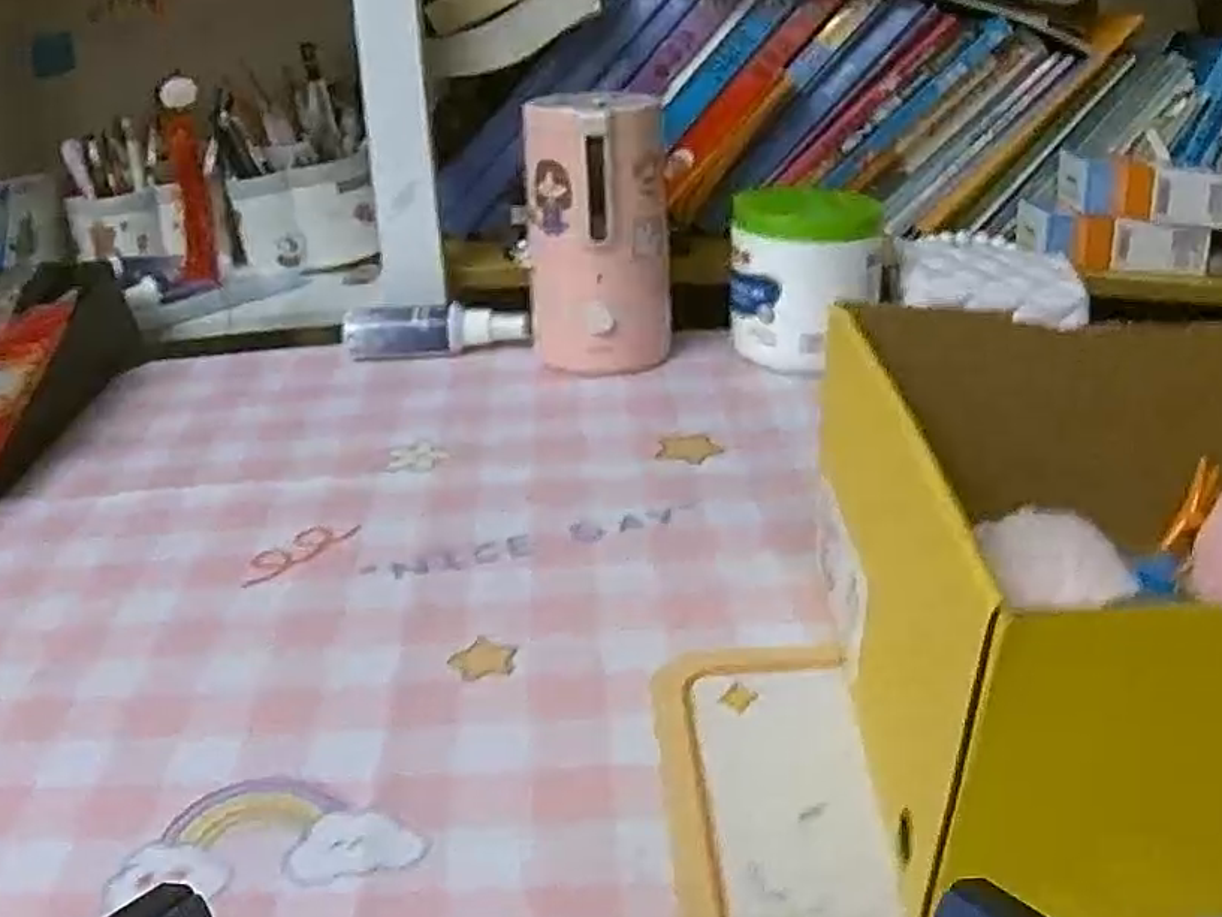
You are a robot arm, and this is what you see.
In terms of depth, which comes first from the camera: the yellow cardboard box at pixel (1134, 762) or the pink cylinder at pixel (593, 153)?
Comparing the yellow cardboard box at pixel (1134, 762) and the pink cylinder at pixel (593, 153), the smaller distance from the camera belongs to the yellow cardboard box.
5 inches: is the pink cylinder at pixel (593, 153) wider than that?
no
